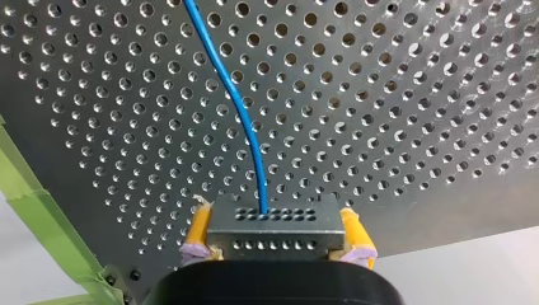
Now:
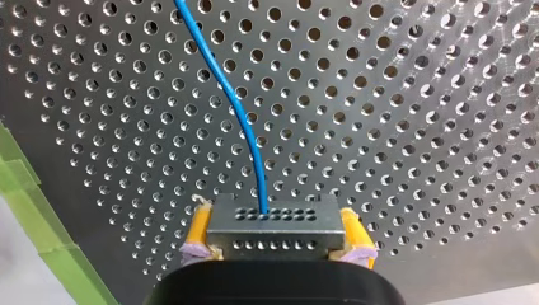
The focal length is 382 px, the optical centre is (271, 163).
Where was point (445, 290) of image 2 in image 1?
[424, 237]
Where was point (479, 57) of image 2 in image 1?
out of view
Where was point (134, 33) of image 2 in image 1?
out of view
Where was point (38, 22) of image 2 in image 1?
out of view
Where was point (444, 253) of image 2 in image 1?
[424, 199]
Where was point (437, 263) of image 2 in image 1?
[417, 209]
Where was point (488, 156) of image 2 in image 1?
[472, 94]
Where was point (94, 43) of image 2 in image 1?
out of view
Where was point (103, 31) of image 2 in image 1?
out of view
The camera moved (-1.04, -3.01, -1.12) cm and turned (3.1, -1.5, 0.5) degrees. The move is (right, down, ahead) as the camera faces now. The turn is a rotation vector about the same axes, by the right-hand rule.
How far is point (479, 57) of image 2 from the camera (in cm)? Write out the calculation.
Same point in image 1: out of view, so can't triangulate
Depth by eye ~ 24.6 cm
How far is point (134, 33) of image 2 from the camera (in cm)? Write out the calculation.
Same point in image 1: out of view, so can't triangulate
Depth by eye ~ 25.7 cm
